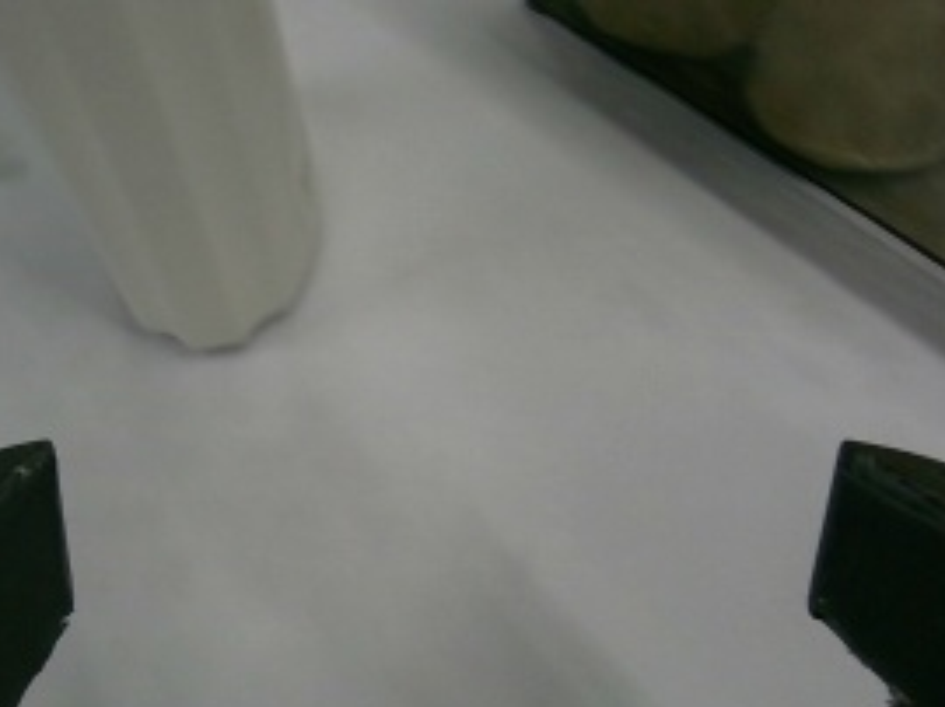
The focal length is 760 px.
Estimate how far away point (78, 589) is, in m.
0.165
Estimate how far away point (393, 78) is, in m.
0.244
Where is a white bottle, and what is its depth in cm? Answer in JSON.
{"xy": [152, 85], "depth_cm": 13.7}
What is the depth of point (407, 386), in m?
0.183
